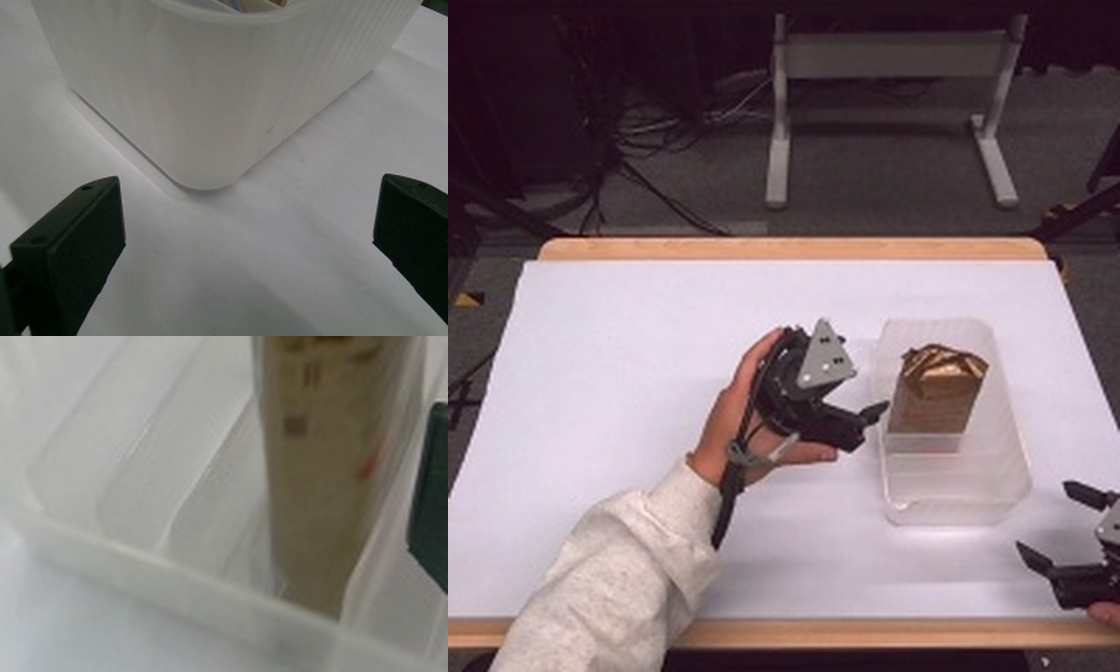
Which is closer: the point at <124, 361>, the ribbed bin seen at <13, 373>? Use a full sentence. Comparing the point at <124, 361> and the ribbed bin seen at <13, 373>, the smaller distance from the camera belongs to the ribbed bin seen at <13, 373>.
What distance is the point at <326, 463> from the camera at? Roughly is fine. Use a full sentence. From the lens, the point at <326, 463> is about 15 centimeters away.
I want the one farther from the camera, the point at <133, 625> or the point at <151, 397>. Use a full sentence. Of the point at <133, 625> and the point at <151, 397>, the more remote from the camera is the point at <151, 397>.
